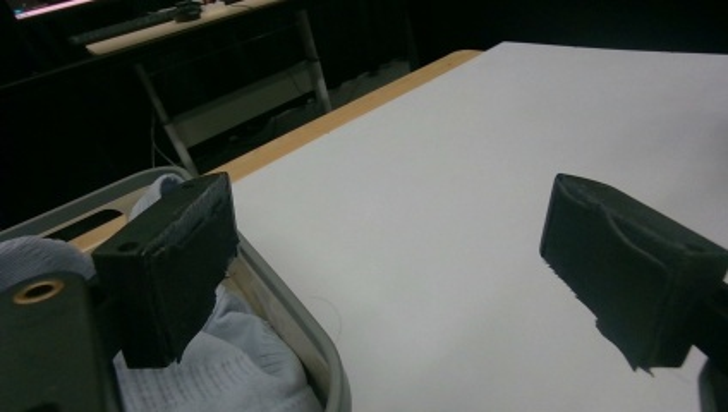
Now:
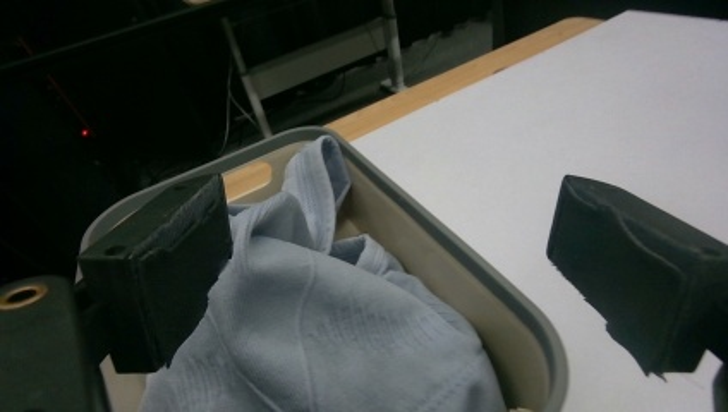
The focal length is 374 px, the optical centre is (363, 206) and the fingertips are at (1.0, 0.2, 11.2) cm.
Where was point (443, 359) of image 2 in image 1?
[236, 409]
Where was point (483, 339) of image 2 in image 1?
[309, 375]
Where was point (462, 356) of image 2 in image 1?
[261, 402]
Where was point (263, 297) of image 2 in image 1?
out of view
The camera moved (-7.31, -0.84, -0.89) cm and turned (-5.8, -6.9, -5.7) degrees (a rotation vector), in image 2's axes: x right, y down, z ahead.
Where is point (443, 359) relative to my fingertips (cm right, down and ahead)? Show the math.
Match in image 1: (236, 409)
Lens distortion: small
Without the rotation = (236, 409) rotated by (5.8, 6.9, 5.7) degrees = (273, 346)
Parallax in x = 273 - 443 = -170 px
Pixels from centre = 273 - 363 = -90 px
Depth = (focal length · move right - pixels from centre · move ahead) / parallax = (374 · (-7.31) - (-90) · (-0.89)) / (-170) = (-2733.94 - 80.1) / (-170) = -2814.04 / (-170) = 16.6 cm
Right of the camera = (x - centre x) · depth / focal length = (443 - 363) · 16.6 / 374 = 3.6 cm
Down from the camera = (y - centre y) · depth / focal length = (359 - 206) · 16.6 / 374 = 6.8 cm
From the fingertips = (right, down, depth) - fingertips = (3.6, 6.8, 16.6) - (1.0, 0.2, 11.2) = (2.6, 6.6, 5.4) cm
Between the fingers? no
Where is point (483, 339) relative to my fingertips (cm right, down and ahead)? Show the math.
Match in image 1: (309, 375)
Lens distortion: small
Without the rotation = (309, 375) rotated by (5.8, 6.9, 5.7) degrees = (342, 326)
Parallax in x = 342 - 483 = -141 px
Pixels from centre = 342 - 363 = -21 px
Depth = (focal length · move right - pixels from centre · move ahead) / parallax = (374 · (-7.31) - (-21) · (-0.89)) / (-141) = (-2733.94 - 18.69) / (-141) = -2752.63 / (-141) = 19.5 cm
Right of the camera = (x - centre x) · depth / focal length = (483 - 363) · 19.5 / 374 = 6.3 cm
Down from the camera = (y - centre y) · depth / focal length = (339 - 206) · 19.5 / 374 = 6.9 cm
From the fingertips = (right, down, depth) - fingertips = (6.3, 6.9, 19.5) - (1.0, 0.2, 11.2) = (5.3, 6.7, 8.3) cm
Between the fingers? no
